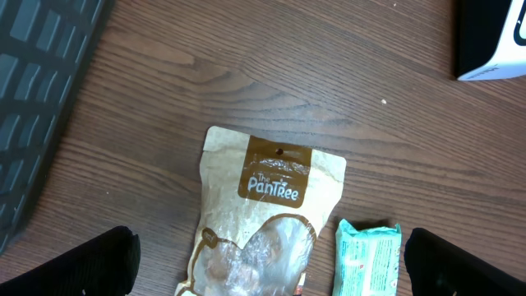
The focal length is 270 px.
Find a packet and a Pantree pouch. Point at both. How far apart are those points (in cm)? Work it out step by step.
Packet: at (367, 247), depth ≈ 28.9 cm
Pantree pouch: at (273, 182), depth ≈ 27.0 cm
Gap across the image ≈ 12.8 cm
Depth gap = 28.9 − 27.0 = 1.9 cm
Total distance = √(gap across the image² + depth gap²) = √(12.8² + 1.9²) = 12.9 cm
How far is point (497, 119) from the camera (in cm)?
33.2
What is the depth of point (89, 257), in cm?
7.1
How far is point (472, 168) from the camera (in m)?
0.33
